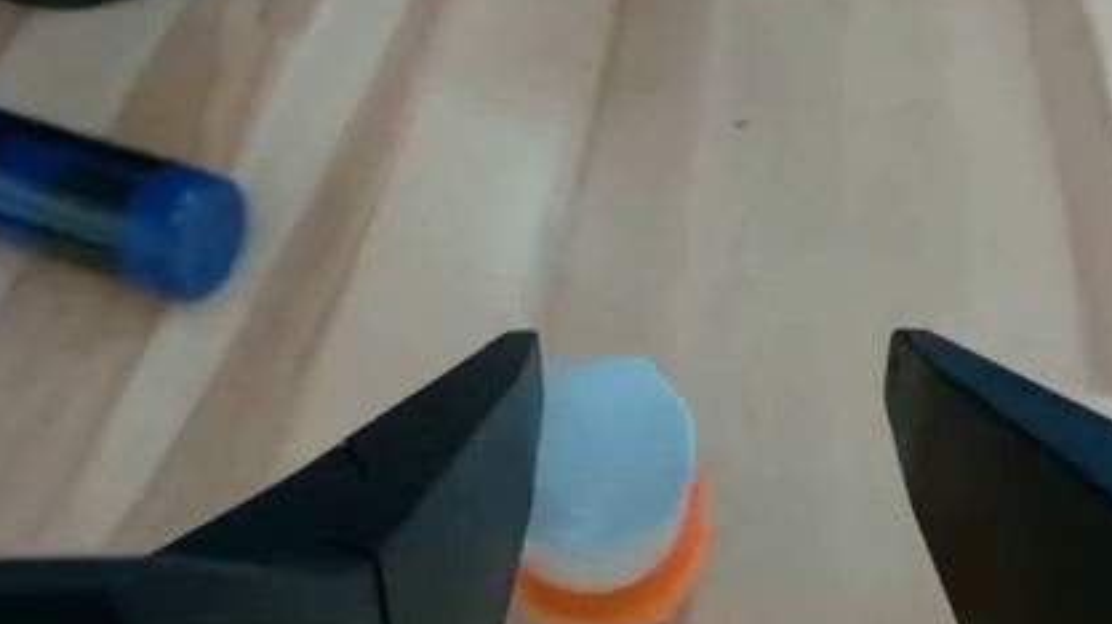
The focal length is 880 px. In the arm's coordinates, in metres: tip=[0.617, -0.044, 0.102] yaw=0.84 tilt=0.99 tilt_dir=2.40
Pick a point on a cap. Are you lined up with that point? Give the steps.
Cap: pixel (609, 457)
Going straight down, the gripper lands at: (691, 592)
Gap right in the image ≈ -0.016 m
Gap up in the image ≈ -0.009 m (measured parallel to the ground, though from here the point appears above the landing spot)
Image right, in the arm's axes = (cos(yaw), sin(yaw)) = (cos(0.84), sin(0.84)) = (0.667, 0.745)
Image up, in the arm's axes = (-sin(yaw), cos(yaw)) = (-0.745, 0.667)
Move = gap right × image right + gap up × image up = -0.016 × (0.667, 0.745) + (-0.009) × (-0.745, 0.667) = (-0.004, -0.018) m
Target = tip + move = (0.617, -0.044) + (-0.004, -0.018) = (0.613, -0.062) m
Length of the move = √((-0.004)² + (-0.018)²) = 0.018 m
Lined up (within 0.02 m)? 0.018 < 0.02, so yes
